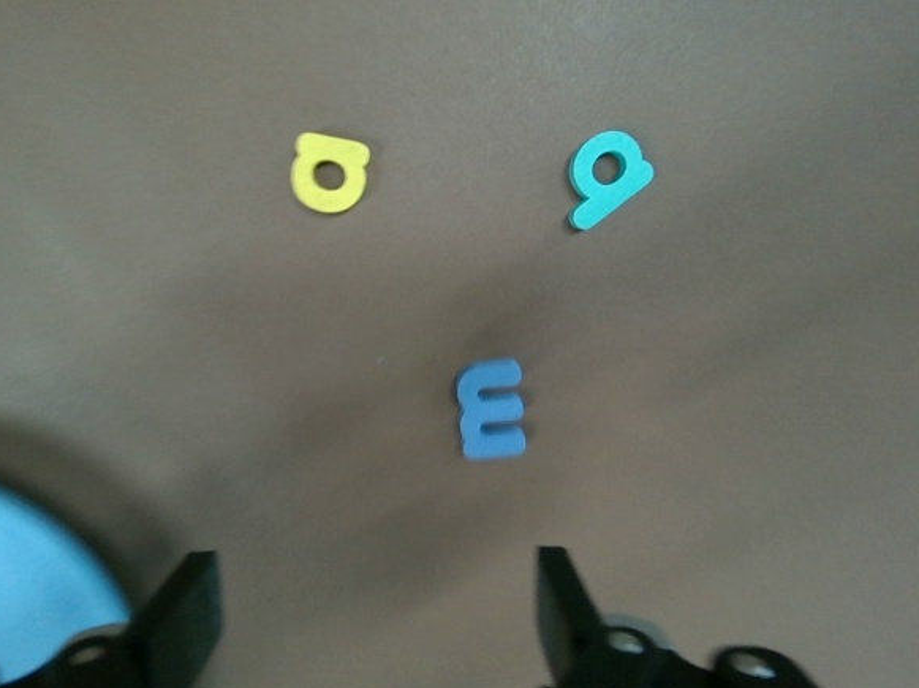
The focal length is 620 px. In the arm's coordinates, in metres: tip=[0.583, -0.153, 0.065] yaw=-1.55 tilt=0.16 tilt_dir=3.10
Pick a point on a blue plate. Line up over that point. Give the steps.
Blue plate: pixel (3, 582)
Spot straight below the gripper: (392, 446)
Gap right in the picture ≈ -0.158 m
Gap up in the picture ≈ -0.053 m
Picture right, in the arm's axes = (cos(yaw), sin(yaw)) = (cos(-1.55), sin(-1.55)) = (0.021, -1.000)
Picture up, in the arm's axes = (-sin(yaw), cos(yaw)) = (1.000, 0.021)
Move = gap right × picture right + gap up × picture up = -0.158 × (0.021, -1.000) + (-0.053) × (1.000, 0.021) = (-0.056, 0.157) m
Target = tip + move = (0.583, -0.153) + (-0.056, 0.157) = (0.527, 0.004) m
Distance to move = √((-0.056)² + 0.157²) = 0.167 m
Lined up already (within 0.02 m)? 0.167 ≥ 0.02, so no
